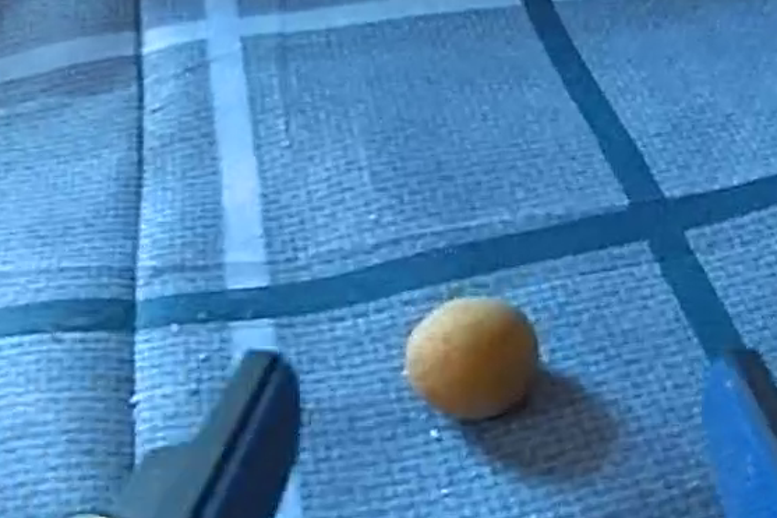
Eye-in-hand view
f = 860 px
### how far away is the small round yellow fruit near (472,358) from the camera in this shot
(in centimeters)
16.8

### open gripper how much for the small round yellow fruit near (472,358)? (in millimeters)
28

